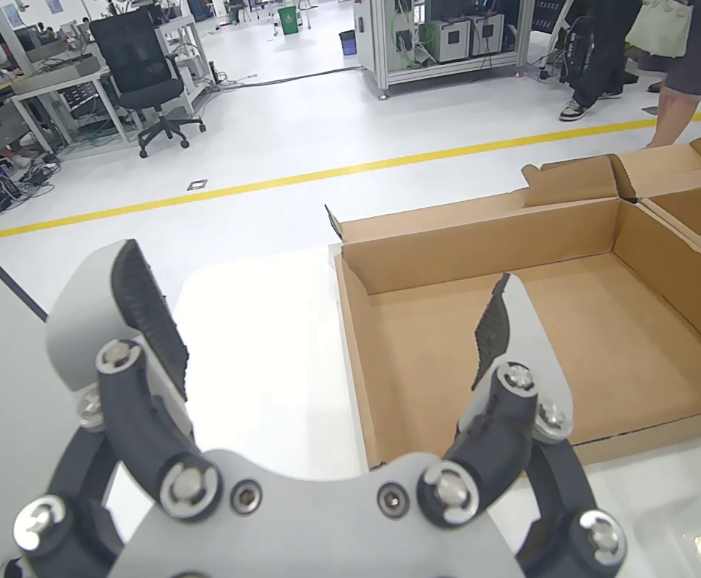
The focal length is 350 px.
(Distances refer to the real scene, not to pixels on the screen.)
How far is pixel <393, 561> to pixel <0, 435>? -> 606 millimetres
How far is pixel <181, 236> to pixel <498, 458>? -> 1991 millimetres
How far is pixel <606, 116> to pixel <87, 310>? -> 2907 millimetres
